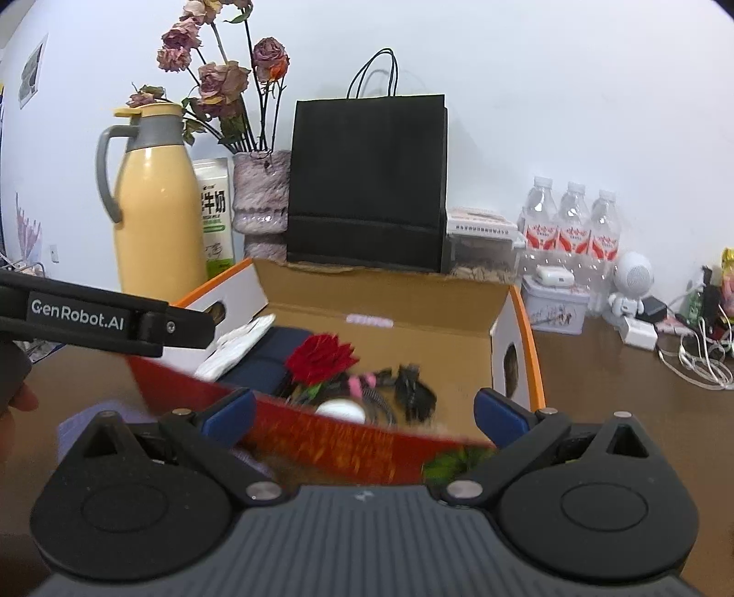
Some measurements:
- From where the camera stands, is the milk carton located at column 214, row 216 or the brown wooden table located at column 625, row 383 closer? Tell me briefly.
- Looks like the brown wooden table.
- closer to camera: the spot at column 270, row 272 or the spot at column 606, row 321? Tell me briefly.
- Going with the spot at column 270, row 272.
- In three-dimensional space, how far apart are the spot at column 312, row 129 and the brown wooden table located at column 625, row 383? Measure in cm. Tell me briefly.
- Roughly 57.7 cm.
